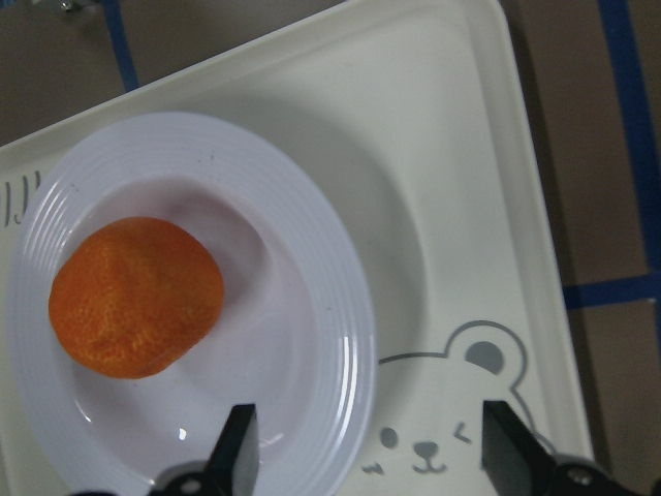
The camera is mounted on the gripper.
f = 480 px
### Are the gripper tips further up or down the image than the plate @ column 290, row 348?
In the image, the gripper tips appear further down.

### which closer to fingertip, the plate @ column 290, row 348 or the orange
Go with the plate.

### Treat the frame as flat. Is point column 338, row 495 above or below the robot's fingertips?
Point column 338, row 495 appears below the robot's fingertips in the frame.

